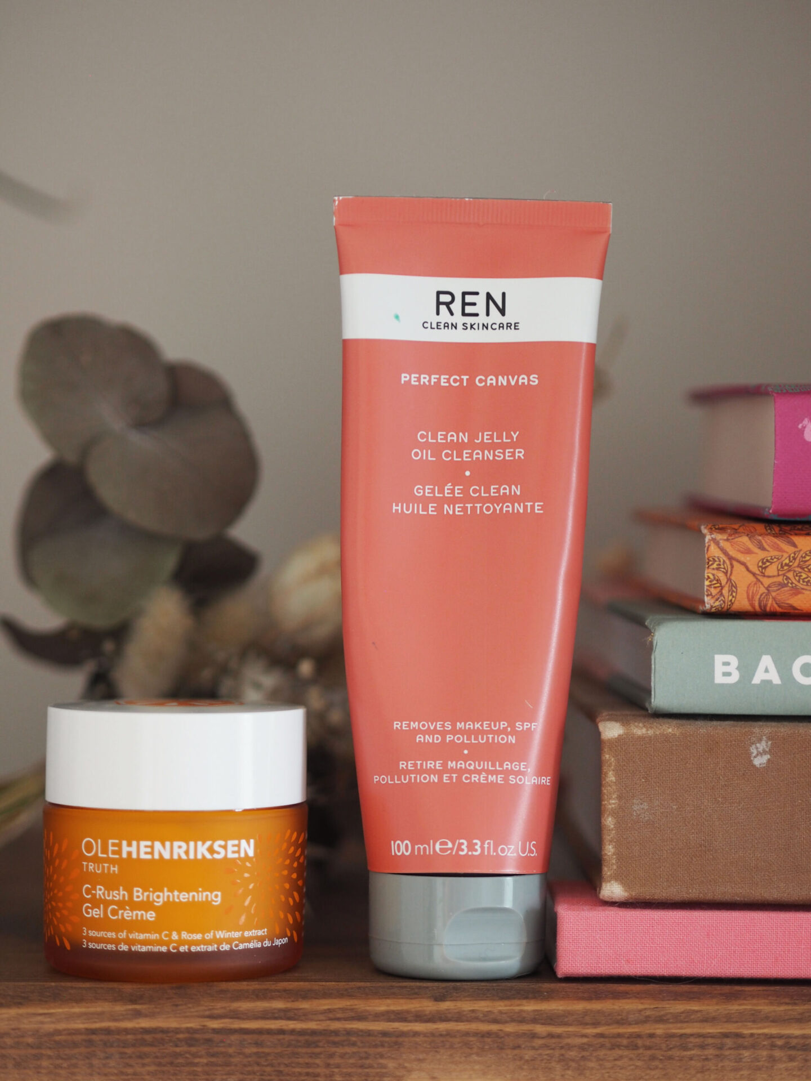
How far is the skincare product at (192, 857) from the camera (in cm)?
65.6
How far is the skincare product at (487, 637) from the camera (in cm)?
65.0
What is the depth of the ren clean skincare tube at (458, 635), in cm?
65.0
